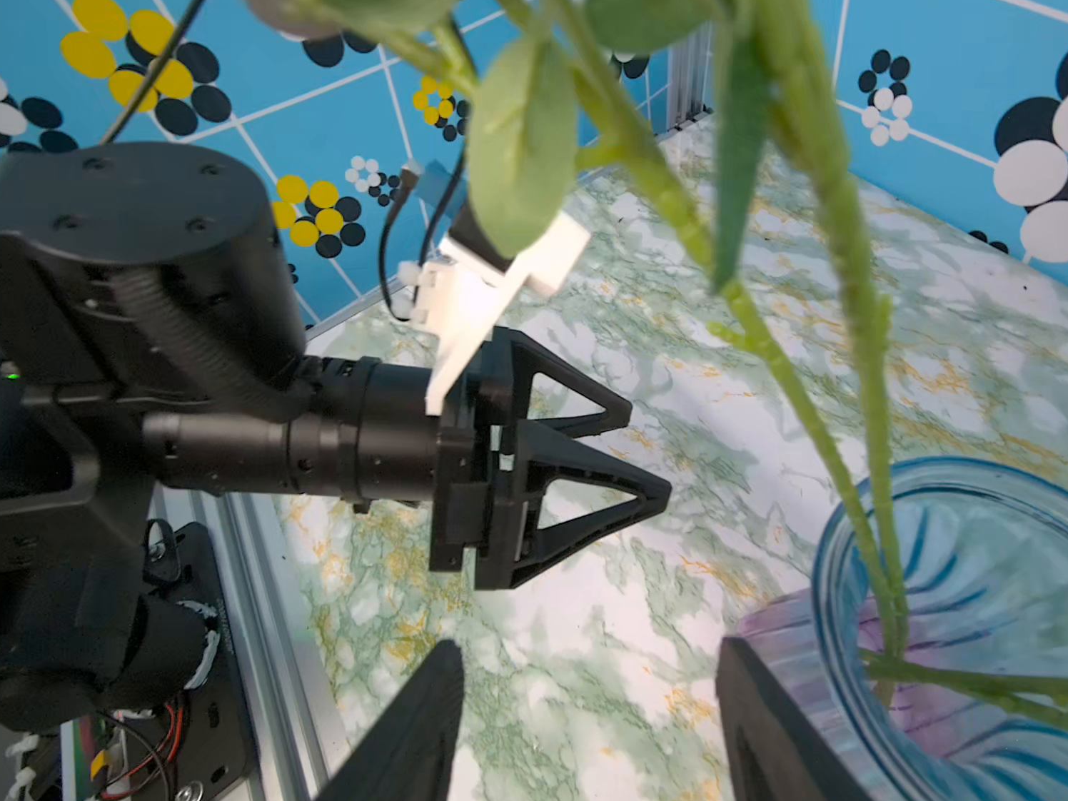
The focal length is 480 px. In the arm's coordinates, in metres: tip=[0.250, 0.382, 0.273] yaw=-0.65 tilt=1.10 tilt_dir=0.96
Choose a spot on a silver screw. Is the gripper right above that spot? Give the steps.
Silver screw: at (190, 793)
Going straight down, the gripper lands at: (607, 741)
Offset right in the image ≈ -0.264 m
Offset up in the image ≈ -0.028 m
Image right, in the arm's axes = (cos(yaw), sin(yaw)) = (cos(-0.65), sin(-0.65)) = (0.796, -0.605)
Image up, in the arm's axes = (-sin(yaw), cos(yaw)) = (0.605, 0.796)
Move = offset right × image right + offset up × image up = -0.264 × (0.796, -0.605) + (-0.028) × (0.605, 0.796) = (-0.227, 0.137) m
New position = tip + move = (0.250, 0.382) + (-0.227, 0.137) = (0.023, 0.519) m
Distance to move = √((-0.227)² + 0.137²) = 0.265 m
Lined up (within 0.02 m)? 0.265 ≥ 0.02, so no
